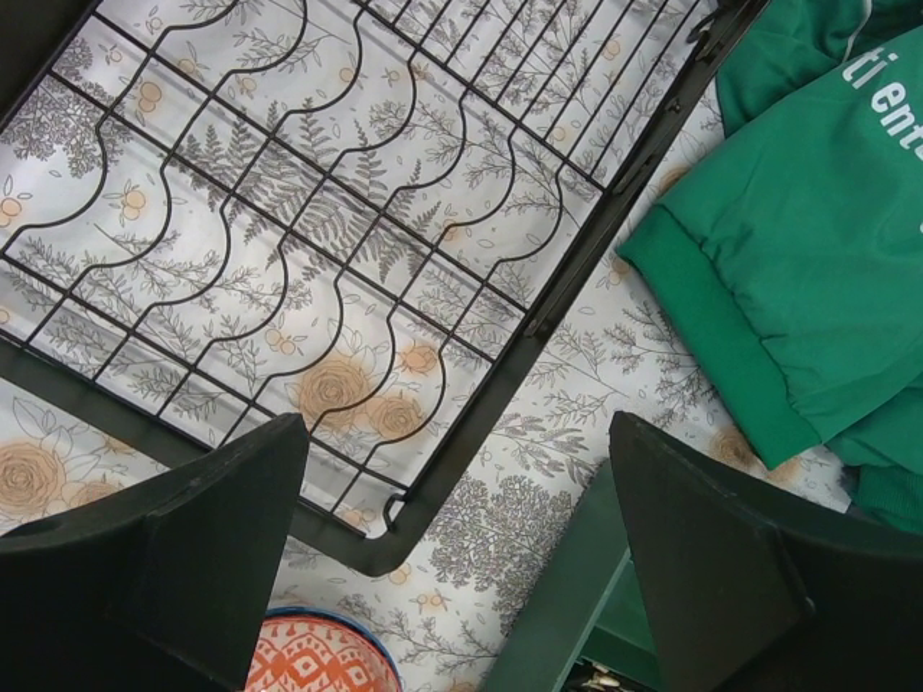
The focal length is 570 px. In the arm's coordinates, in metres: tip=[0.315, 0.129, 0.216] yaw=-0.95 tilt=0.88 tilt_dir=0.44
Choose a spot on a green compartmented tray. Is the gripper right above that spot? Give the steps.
Green compartmented tray: pixel (584, 609)
Spot straight below the gripper: (390, 381)
Error right in the picture ≈ 0.096 m
Error up in the picture ≈ -0.118 m
Picture right, in the arm's axes = (cos(yaw), sin(yaw)) = (cos(-0.95), sin(-0.95)) = (0.582, -0.813)
Picture up, in the arm's axes = (-sin(yaw), cos(yaw)) = (0.813, 0.582)
Move = error right × picture right + error up × picture up = 0.096 × (0.582, -0.813) + (-0.118) × (0.813, 0.582) = (-0.040, -0.147) m
Goal = tip + move = (0.315, 0.129) + (-0.040, -0.147) = (0.275, -0.018) m
Length of the move = √((-0.040)² + (-0.147)²) = 0.152 m
Lined up (within 0.02 m)? 0.152 ≥ 0.02, so no
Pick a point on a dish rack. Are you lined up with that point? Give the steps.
Dish rack: pixel (338, 212)
Spot straight below the gripper: (390, 381)
Error right in the picture ≈ -0.031 m
Error up in the picture ≈ 0.101 m
Picture right, in the arm's axes = (cos(yaw), sin(yaw)) = (cos(-0.95), sin(-0.95)) = (0.582, -0.813)
Picture up, in the arm's axes = (-sin(yaw), cos(yaw)) = (0.813, 0.582)
Move = error right × picture right + error up × picture up = -0.031 × (0.582, -0.813) + 0.101 × (0.813, 0.582) = (0.064, 0.084) m
Goal = tip + move = (0.315, 0.129) + (0.064, 0.084) = (0.379, 0.213) m
Length of the move = √(0.064² + 0.084²) = 0.106 m
Lined up (within 0.02 m)? 0.106 ≥ 0.02, so no
